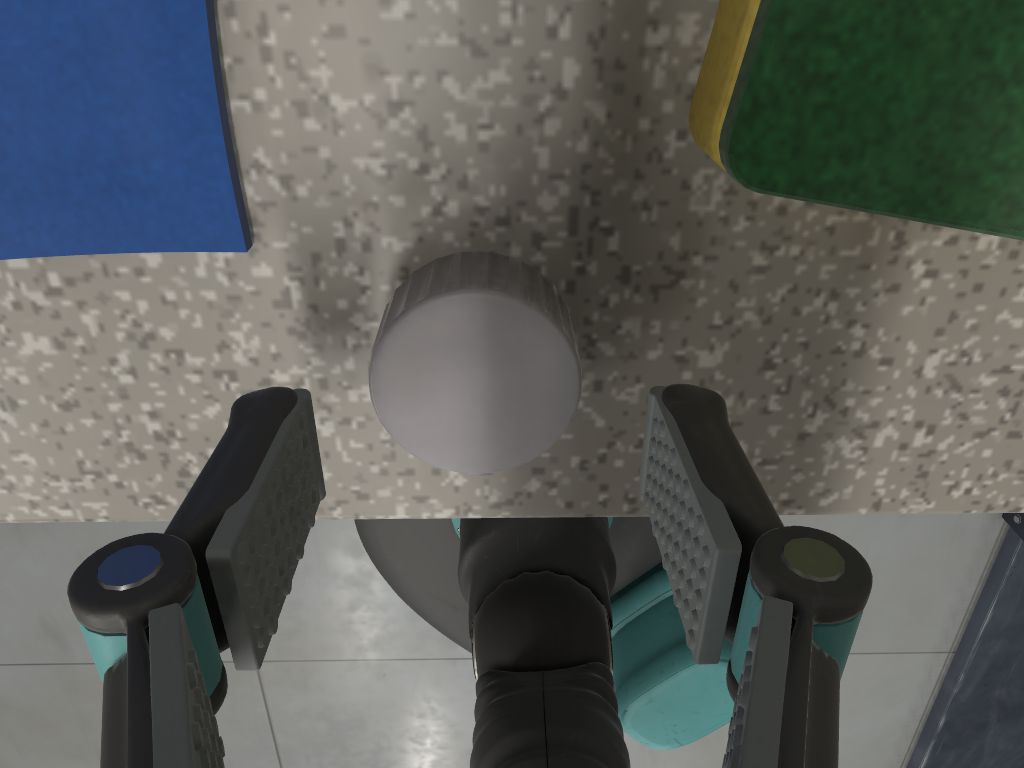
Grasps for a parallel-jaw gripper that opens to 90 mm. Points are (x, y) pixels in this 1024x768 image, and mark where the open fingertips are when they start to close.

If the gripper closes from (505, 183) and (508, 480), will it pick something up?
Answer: Yes

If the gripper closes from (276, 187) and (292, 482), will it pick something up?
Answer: No

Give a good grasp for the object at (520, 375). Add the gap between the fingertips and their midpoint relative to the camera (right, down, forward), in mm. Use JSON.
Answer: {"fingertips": [[328, 341], [622, 355]], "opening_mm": 66, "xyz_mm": [-8, -8, 169]}

